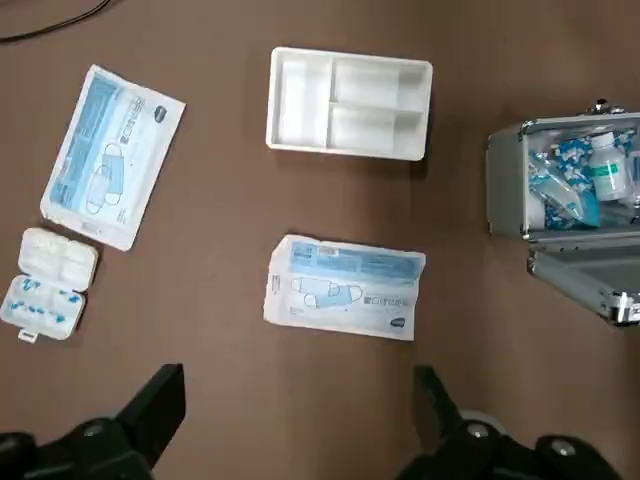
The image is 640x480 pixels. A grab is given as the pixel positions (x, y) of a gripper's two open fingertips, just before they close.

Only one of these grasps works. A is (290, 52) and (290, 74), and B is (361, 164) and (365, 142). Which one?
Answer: B

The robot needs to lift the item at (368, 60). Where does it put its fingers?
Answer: [[350, 75], [352, 52]]

